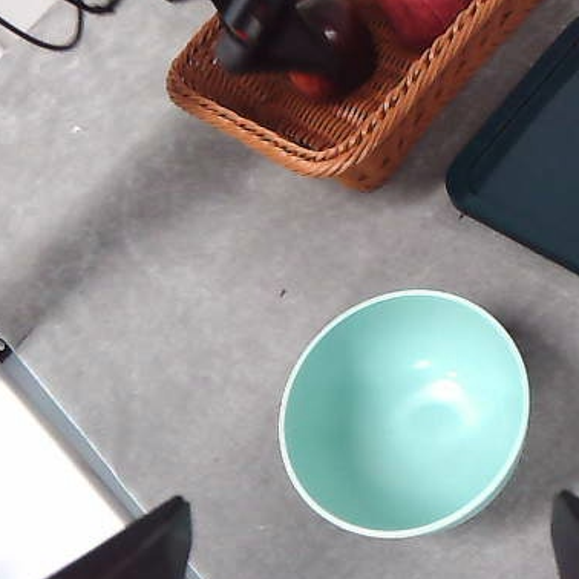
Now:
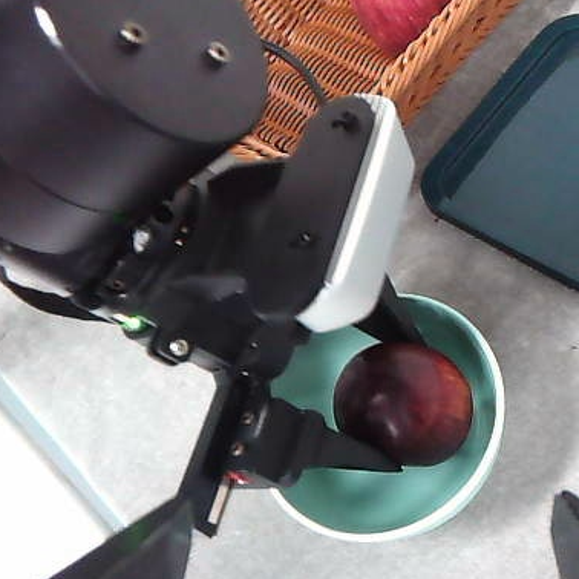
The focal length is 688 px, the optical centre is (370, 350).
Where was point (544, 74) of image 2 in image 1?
[571, 68]
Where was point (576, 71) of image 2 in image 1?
out of view
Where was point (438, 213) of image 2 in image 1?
[463, 209]
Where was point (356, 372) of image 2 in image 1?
moved
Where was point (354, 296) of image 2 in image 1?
moved
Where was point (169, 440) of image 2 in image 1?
[193, 435]
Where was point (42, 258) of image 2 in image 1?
moved
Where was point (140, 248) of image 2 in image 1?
moved
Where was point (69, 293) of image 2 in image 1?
moved
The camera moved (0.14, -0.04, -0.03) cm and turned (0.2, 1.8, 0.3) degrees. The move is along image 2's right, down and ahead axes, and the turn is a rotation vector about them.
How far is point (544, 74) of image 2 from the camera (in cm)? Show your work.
In image 1: (571, 68)
Lens distortion: small
Without the rotation = (571, 68) rotated by (-0.2, -1.8, -0.3) degrees = (546, 72)
Parallax in x = 546 − 544 = 2 px, too small to triangulate
Depth ≈ 43.5 cm
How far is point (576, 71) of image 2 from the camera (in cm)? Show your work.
In image 1: out of view, so can't triangulate
Depth ≈ 42.8 cm
